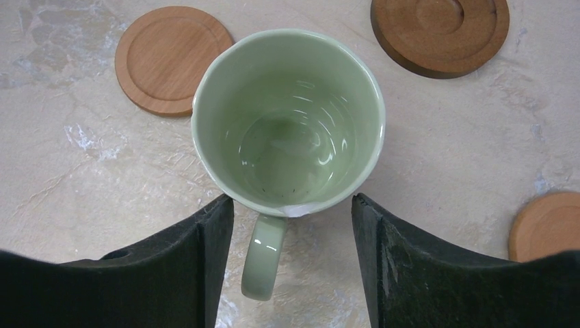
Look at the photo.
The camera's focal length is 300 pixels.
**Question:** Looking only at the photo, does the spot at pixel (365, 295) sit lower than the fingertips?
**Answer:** Yes.

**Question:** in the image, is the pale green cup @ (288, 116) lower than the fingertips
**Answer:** No.

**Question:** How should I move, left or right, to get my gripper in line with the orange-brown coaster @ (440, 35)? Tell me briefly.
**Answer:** Should be right.

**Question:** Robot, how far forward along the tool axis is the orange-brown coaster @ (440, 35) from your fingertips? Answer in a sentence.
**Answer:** It's 0.15 m.

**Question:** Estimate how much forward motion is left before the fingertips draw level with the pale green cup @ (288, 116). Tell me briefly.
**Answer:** 0.07 m more.

